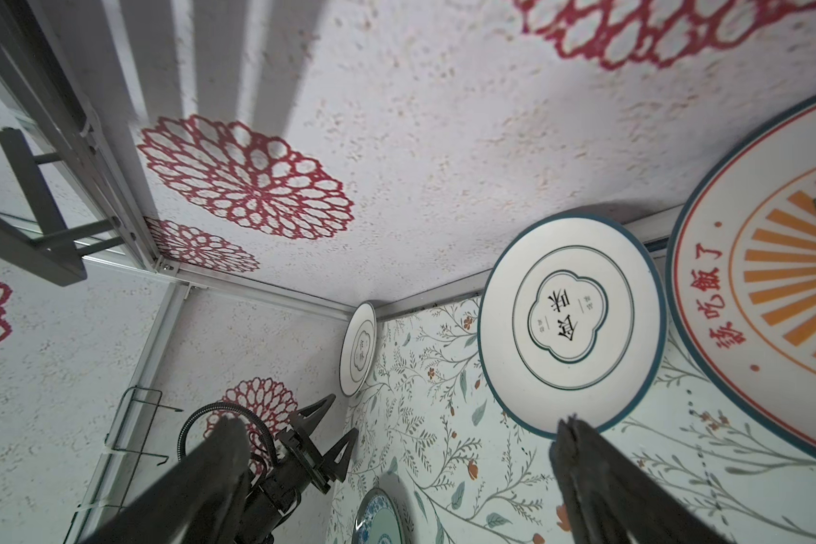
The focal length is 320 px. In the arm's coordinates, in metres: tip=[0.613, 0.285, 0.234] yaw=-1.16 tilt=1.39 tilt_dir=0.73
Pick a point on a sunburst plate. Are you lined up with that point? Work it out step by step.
Sunburst plate: pixel (772, 299)
Going straight down, the gripper lands at: (738, 490)
Offset right in the image ≈ 0.065 m
Offset up in the image ≈ 0.073 m
Image right, in the arm's axes = (cos(yaw), sin(yaw)) = (cos(-1.16), sin(-1.16)) = (0.399, -0.917)
Image up, in the arm's axes = (-sin(yaw), cos(yaw)) = (0.917, 0.399)
Move = offset right × image right + offset up × image up = 0.065 × (0.399, -0.917) + 0.073 × (0.917, 0.399) = (0.093, -0.030) m
Target = tip + move = (0.613, 0.285) + (0.093, -0.030) = (0.706, 0.255) m
Length of the move = √(0.093² + (-0.030)²) = 0.098 m
Lined up (within 0.02 m)? 0.098 ≥ 0.02, so no
